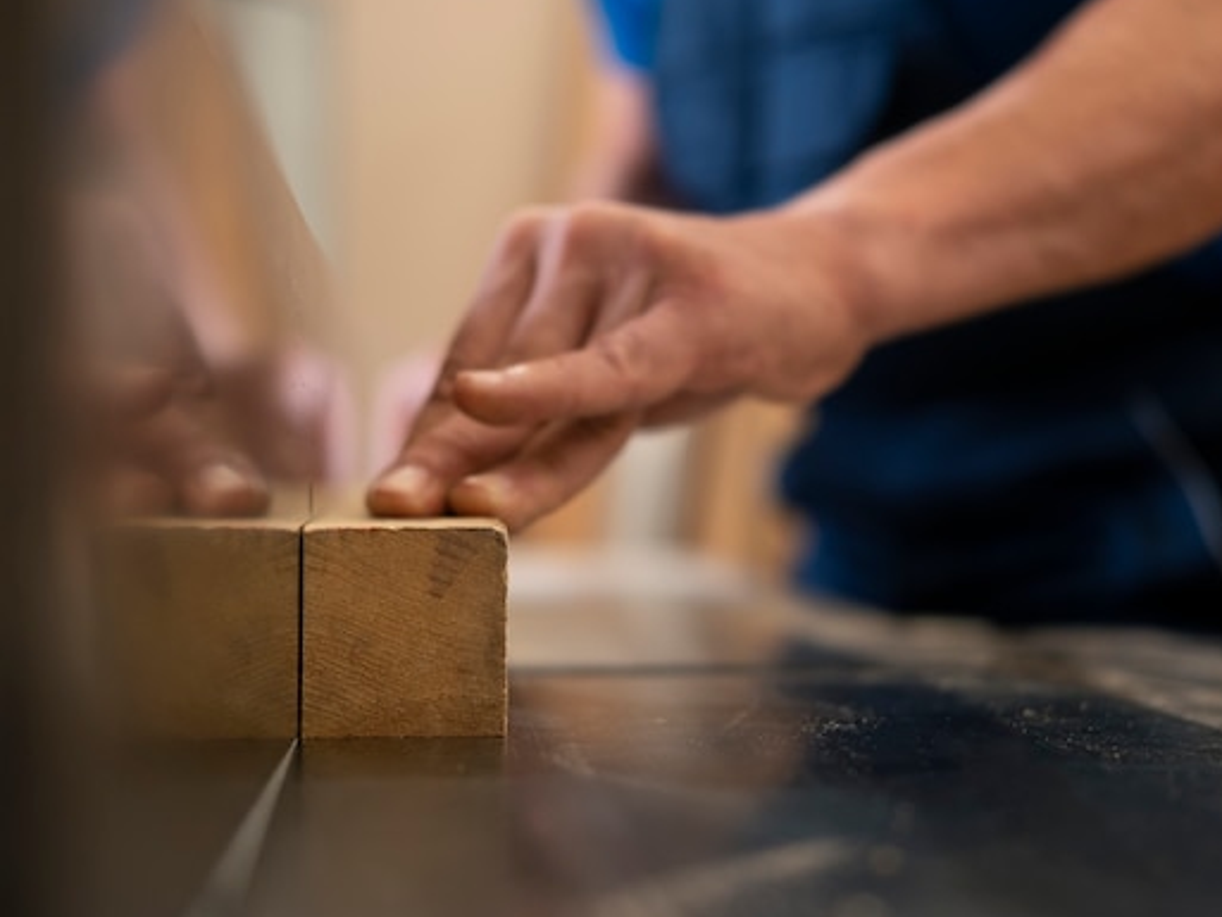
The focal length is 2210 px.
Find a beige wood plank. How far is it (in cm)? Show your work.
Position in the image: (403, 629)
Edge pixels: (394, 737), (415, 522)
Size in pixels = √((415 − 394)² + (737 − 522)²) = 216 px
True size ≈ 4.8 cm
Distance = focal length × true size ÷ size in pixels = 2210 × 4.8 ÷ 216 = 49.1 cm
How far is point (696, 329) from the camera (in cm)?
57.8
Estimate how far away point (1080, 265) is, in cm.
66.7
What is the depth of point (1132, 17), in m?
0.647
